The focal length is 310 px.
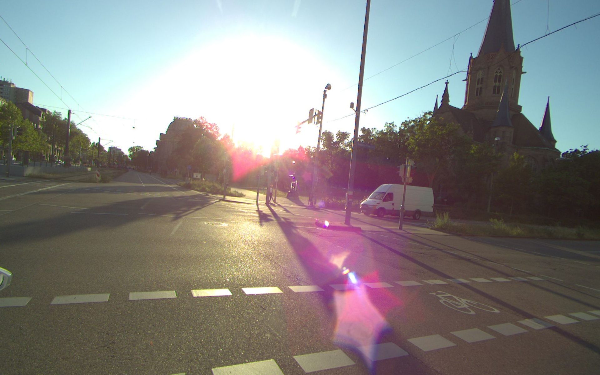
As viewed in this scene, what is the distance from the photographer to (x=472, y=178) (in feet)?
135

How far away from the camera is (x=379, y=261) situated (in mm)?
7333

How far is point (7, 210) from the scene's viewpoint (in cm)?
824

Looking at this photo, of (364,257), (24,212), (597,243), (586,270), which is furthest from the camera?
(597,243)

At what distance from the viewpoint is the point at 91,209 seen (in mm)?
10097

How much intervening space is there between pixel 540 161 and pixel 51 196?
287 ft

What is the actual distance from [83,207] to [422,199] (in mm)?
23897

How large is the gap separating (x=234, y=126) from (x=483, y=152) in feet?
134

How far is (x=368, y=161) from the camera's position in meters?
56.9

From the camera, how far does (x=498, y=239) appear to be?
1625 cm

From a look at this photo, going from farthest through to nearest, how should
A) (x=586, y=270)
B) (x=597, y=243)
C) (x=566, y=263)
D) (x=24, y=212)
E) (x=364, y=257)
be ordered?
1. (x=597, y=243)
2. (x=566, y=263)
3. (x=586, y=270)
4. (x=24, y=212)
5. (x=364, y=257)

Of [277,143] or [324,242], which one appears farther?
[277,143]

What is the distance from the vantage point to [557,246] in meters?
16.7

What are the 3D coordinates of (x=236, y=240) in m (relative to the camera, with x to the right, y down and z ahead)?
(-1.65, 1.08, 7.78)

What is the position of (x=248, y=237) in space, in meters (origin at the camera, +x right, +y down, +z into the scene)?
(-1.45, 1.10, 8.44)

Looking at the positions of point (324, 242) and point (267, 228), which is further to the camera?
point (267, 228)

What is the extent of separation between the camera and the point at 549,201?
4732cm

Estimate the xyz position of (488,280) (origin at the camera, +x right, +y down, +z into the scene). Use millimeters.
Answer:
(4079, 1770, 6722)

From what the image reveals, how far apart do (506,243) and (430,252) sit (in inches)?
327

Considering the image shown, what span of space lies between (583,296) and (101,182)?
1173 inches

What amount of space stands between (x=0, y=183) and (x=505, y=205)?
68.1m

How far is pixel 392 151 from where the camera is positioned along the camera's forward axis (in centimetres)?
5077

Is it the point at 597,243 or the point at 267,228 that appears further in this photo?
the point at 597,243
